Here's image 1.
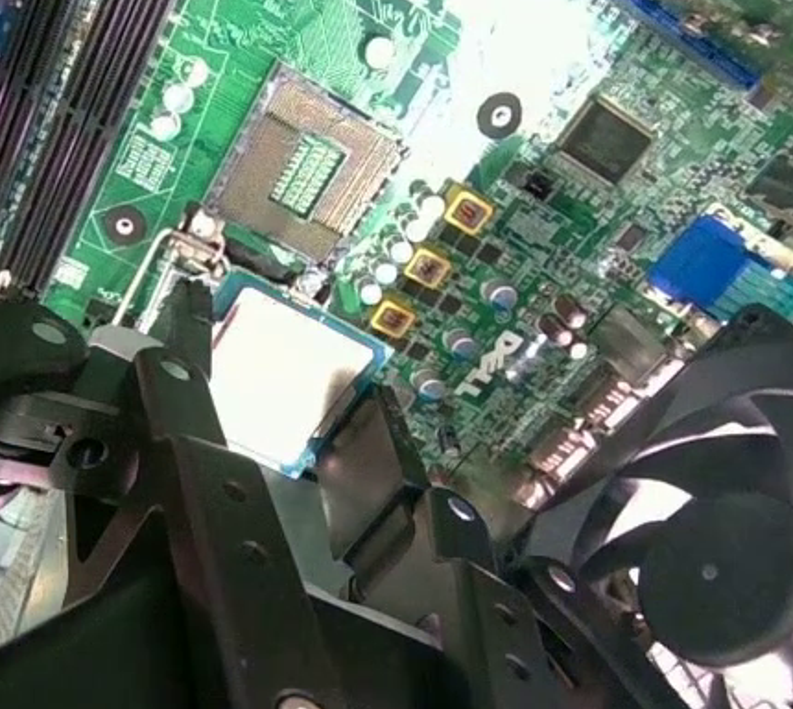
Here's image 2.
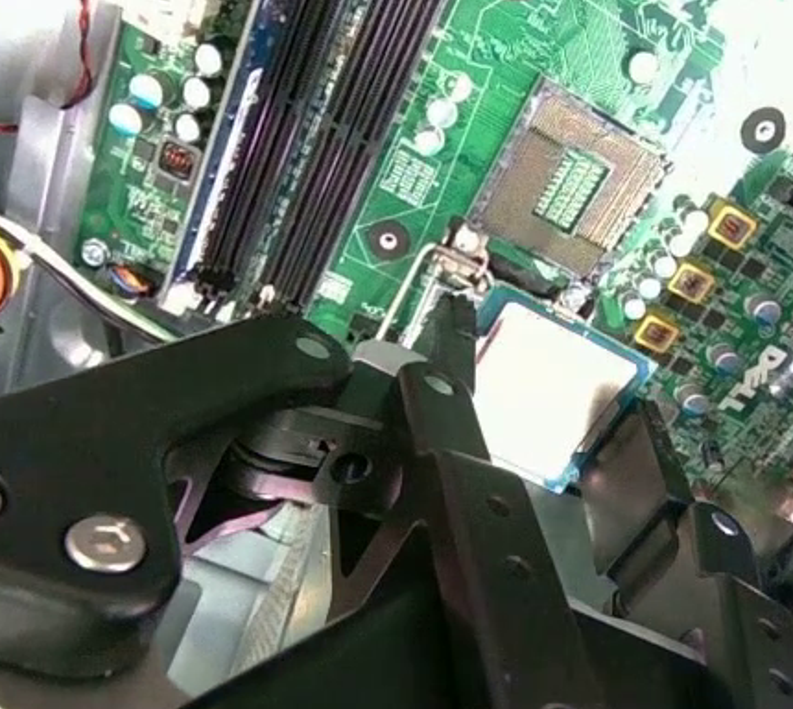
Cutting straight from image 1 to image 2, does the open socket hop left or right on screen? right
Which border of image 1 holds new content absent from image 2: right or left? right
